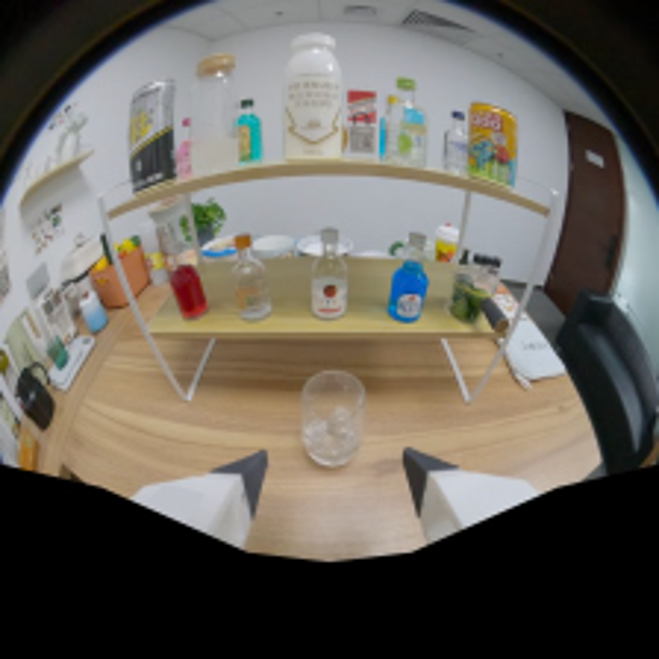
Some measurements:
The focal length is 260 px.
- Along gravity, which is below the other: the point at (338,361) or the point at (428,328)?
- the point at (338,361)
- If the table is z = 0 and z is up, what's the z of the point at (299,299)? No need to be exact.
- 0.16 m
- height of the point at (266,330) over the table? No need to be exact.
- 0.16 m
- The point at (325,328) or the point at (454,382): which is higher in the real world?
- the point at (325,328)
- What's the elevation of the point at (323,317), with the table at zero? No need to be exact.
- 0.16 m
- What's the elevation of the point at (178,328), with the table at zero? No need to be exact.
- 0.16 m
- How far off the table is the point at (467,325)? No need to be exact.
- 0.16 m
